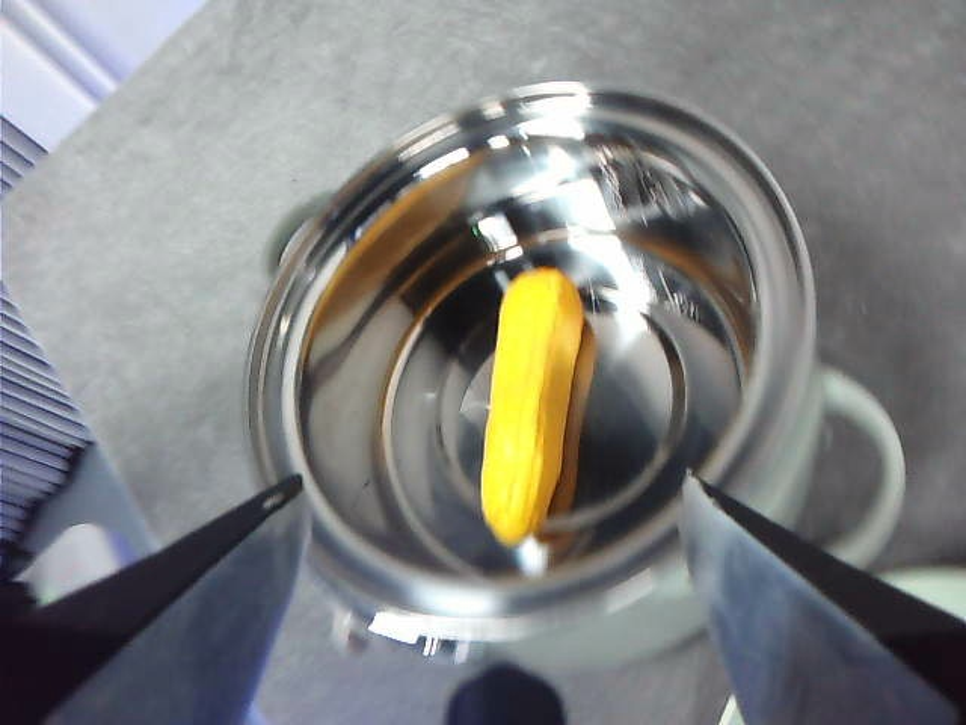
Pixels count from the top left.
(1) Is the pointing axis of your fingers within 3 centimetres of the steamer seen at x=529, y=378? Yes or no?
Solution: no
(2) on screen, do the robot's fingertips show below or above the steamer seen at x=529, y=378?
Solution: below
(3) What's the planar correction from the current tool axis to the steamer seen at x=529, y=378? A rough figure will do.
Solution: right: 2 centimetres, down: 5 centimetres
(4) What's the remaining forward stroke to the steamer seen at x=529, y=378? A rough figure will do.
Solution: ~18 centimetres
